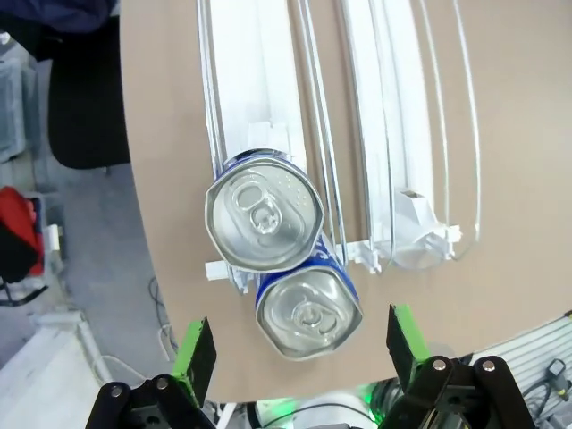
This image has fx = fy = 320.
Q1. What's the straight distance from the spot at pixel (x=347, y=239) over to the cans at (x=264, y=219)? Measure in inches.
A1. About 6.5 in

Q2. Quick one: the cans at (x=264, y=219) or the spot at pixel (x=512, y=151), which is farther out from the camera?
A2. The spot at pixel (x=512, y=151)

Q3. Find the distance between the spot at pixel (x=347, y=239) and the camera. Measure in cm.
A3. About 29.1 cm

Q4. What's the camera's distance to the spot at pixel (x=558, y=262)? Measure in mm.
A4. About 329 mm

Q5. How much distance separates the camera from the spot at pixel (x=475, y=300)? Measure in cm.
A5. About 32.7 cm

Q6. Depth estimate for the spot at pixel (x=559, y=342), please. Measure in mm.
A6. About 556 mm

